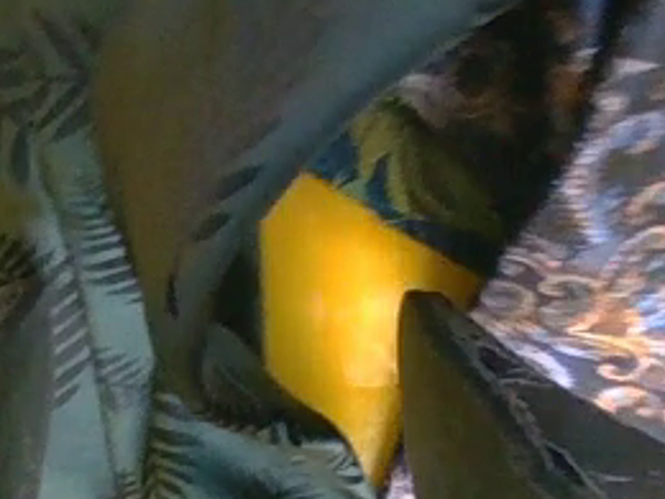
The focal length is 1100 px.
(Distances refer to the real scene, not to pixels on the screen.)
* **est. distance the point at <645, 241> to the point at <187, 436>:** 7.0 centimeters
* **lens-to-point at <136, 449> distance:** 16.8 centimeters
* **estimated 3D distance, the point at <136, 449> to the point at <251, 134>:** 7.6 centimeters
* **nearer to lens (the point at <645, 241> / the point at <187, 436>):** the point at <645, 241>
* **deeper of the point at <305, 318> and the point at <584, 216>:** the point at <305, 318>
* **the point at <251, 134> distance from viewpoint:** 10.9 centimeters
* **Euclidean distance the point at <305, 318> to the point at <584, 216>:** 4.5 centimeters
